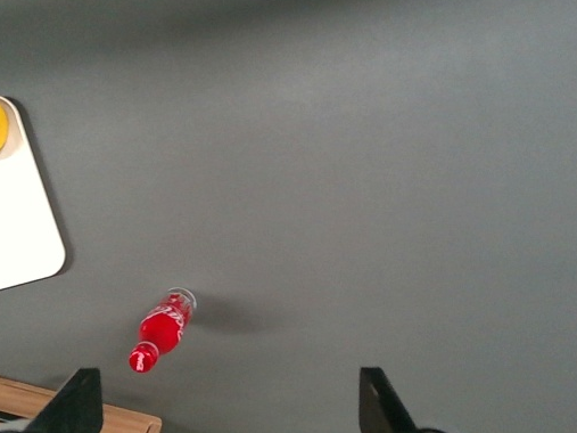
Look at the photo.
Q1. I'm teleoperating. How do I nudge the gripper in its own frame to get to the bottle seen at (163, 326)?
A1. Left 97 millimeters, down 110 millimeters, forward 345 millimeters

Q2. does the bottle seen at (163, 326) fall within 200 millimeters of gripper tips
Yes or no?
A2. No

